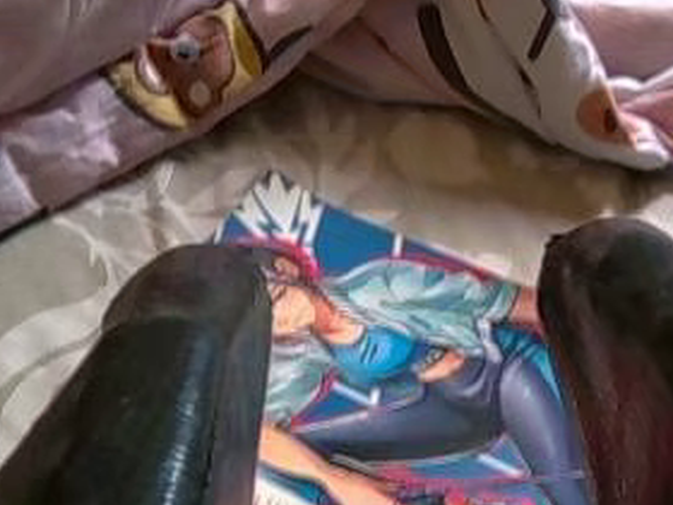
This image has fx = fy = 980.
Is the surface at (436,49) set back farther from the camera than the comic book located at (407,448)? yep
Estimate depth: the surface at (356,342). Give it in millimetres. 374mm
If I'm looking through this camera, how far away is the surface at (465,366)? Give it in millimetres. 365mm
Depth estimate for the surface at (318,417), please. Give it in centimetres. 35.0cm
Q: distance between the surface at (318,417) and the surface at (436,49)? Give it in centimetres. 20.5cm
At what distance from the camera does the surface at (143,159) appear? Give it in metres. 0.440m
